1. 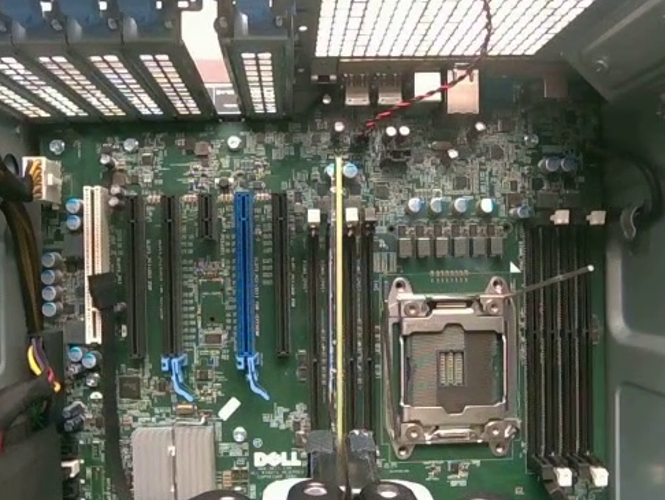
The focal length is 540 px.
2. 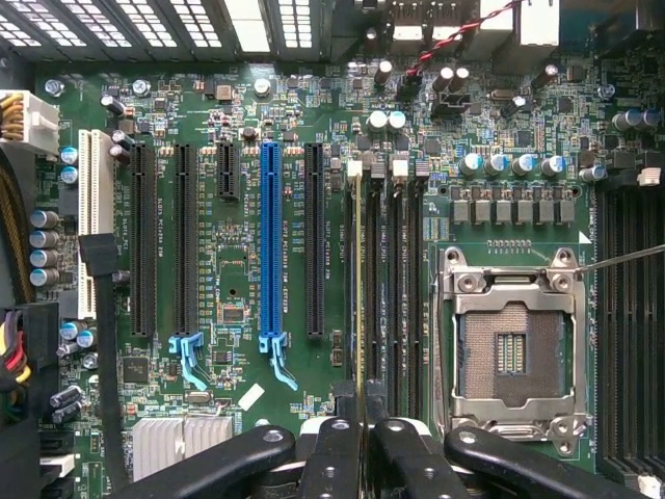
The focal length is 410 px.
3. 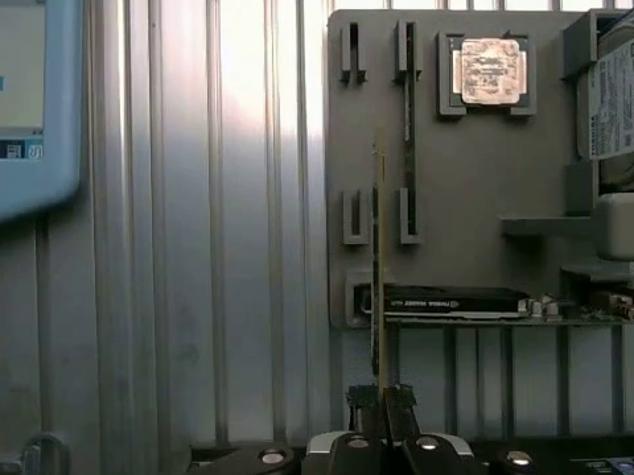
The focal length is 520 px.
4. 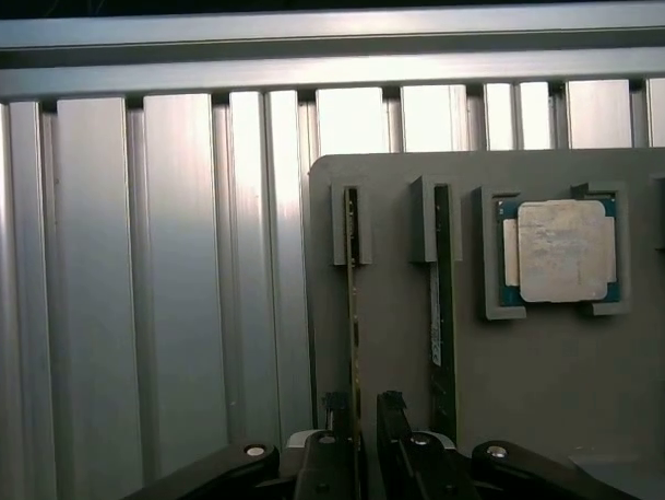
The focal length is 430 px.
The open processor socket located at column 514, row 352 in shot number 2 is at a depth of 19.9 centimeters.
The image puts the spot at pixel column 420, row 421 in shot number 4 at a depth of 19.1 centimeters.
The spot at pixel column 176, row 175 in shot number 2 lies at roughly 19.4 centimeters from the camera.
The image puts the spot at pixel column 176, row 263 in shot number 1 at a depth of 29.8 centimeters.
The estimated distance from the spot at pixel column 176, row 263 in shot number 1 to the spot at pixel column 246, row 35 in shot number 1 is 14.3 centimeters.
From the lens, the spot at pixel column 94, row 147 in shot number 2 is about 18.5 centimeters away.
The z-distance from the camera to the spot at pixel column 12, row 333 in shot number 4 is 19.6 centimeters.
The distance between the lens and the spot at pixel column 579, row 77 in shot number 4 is 20.7 centimeters.
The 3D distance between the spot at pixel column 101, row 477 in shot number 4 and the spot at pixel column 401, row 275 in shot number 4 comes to 16.6 centimeters.
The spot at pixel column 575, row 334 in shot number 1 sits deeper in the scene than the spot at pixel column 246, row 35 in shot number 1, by 11.7 centimeters.
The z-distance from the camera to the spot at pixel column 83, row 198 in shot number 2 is 18.4 centimeters.
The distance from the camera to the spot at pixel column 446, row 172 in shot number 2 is 20.2 centimeters.
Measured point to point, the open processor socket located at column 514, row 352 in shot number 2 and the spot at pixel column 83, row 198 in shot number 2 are 21.6 centimeters apart.
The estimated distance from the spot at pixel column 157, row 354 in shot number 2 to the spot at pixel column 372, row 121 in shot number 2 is 15.3 centimeters.
